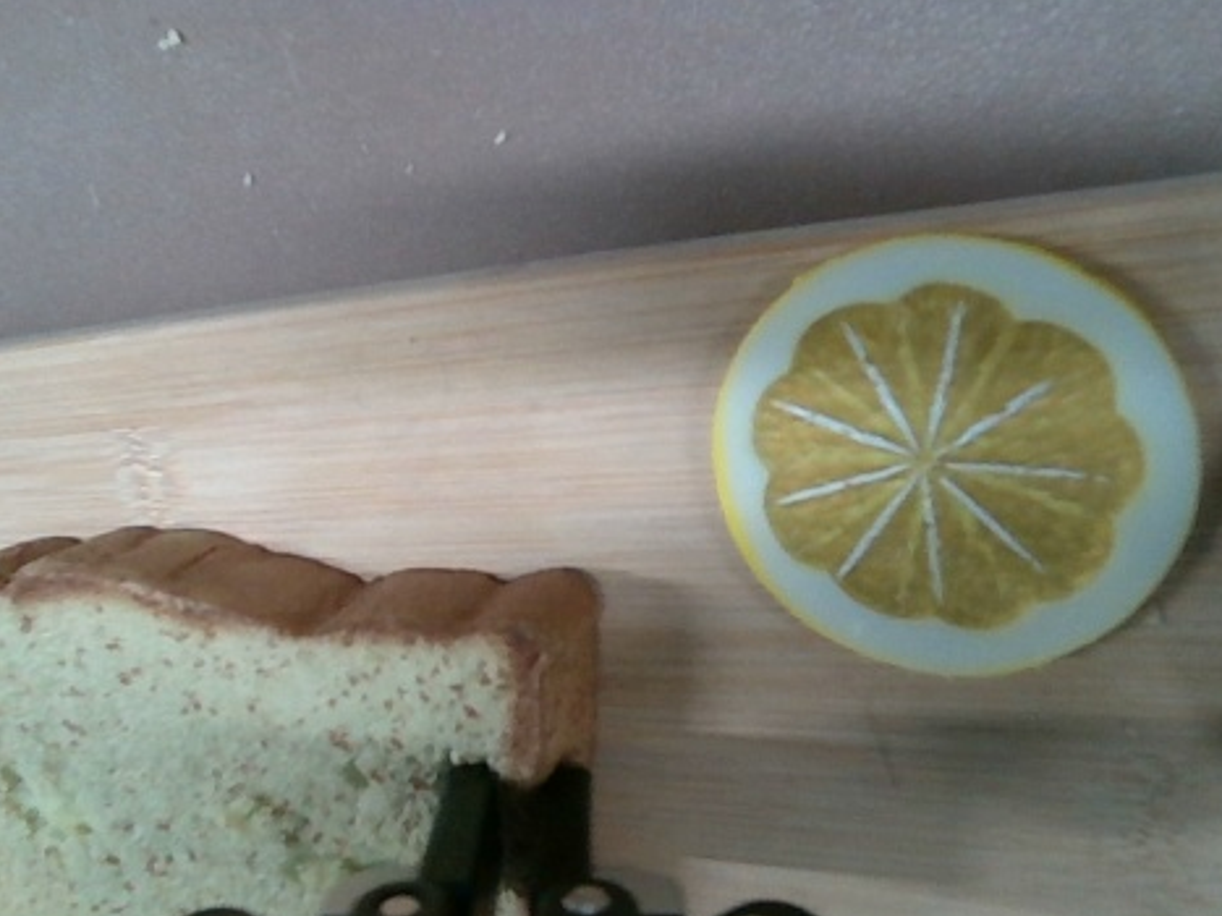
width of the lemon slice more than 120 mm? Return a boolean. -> false
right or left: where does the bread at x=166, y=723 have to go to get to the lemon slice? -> right
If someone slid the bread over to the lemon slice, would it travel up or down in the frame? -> up
